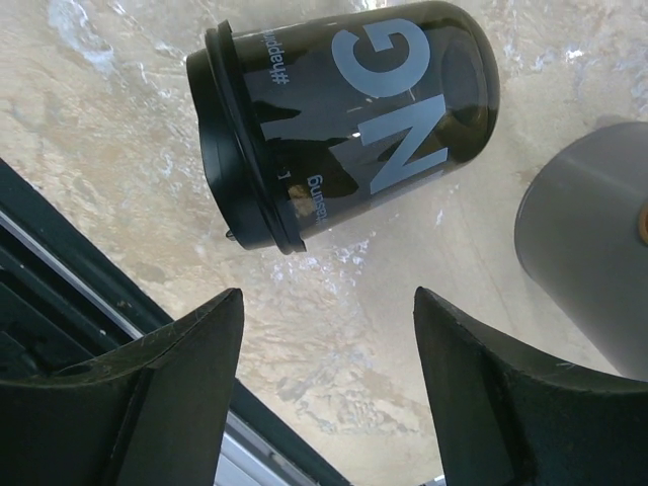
- How far forward of the tool tip is the black coffee cup at pixel <344, 122>, along the tool axis? Answer in a sentence.
- Along the tool axis, the black coffee cup at pixel <344, 122> sits beyond the tool tip by 0.030 meters.
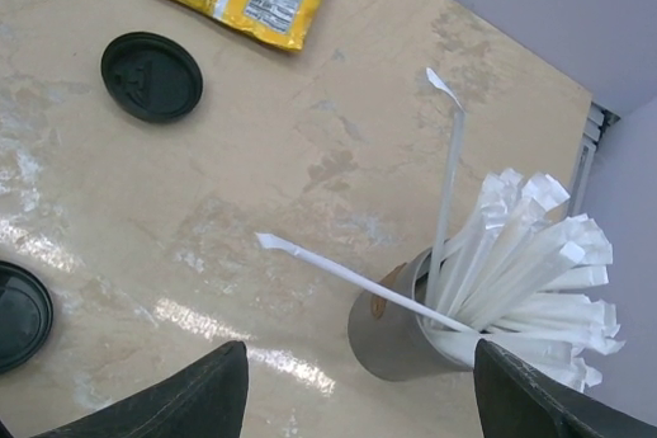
- How far forward of the tool tip is the grey straw holder at pixel <400, 335>, along the tool axis? Answer in a sentence.
- Along the tool axis, the grey straw holder at pixel <400, 335> sits beyond the tool tip by 0.147 meters.
